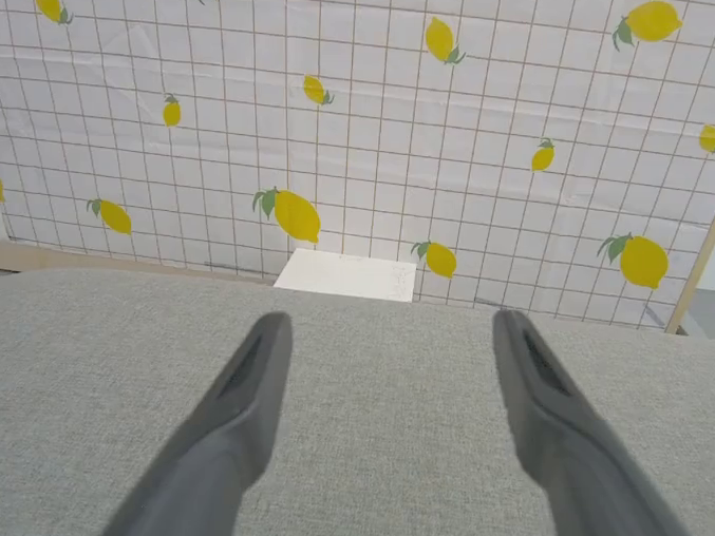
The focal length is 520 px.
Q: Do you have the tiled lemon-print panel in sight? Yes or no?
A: yes
